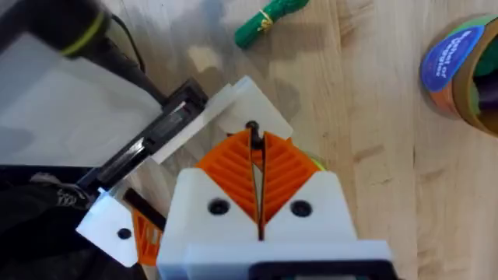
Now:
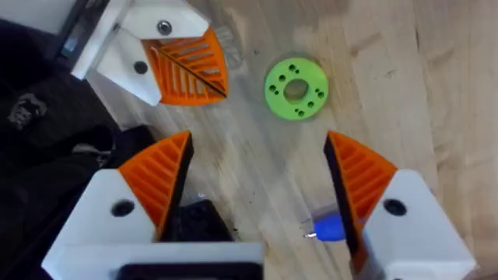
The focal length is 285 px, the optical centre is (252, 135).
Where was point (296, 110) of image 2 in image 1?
hidden
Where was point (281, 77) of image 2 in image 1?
hidden
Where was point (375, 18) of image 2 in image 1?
[380, 133]
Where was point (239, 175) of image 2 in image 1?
hidden
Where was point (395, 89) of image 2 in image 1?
[389, 196]
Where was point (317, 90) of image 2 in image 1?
hidden
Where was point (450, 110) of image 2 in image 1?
[435, 220]
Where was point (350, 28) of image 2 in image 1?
[357, 138]
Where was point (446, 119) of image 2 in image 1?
[431, 228]
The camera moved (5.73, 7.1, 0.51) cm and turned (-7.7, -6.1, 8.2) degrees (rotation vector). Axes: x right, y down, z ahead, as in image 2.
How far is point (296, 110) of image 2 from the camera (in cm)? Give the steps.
In image 1: hidden, so can't triangulate
Depth by eye ~ 41.9 cm
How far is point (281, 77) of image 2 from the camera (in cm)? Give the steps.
In image 1: hidden, so can't triangulate
Depth by eye ~ 40.2 cm
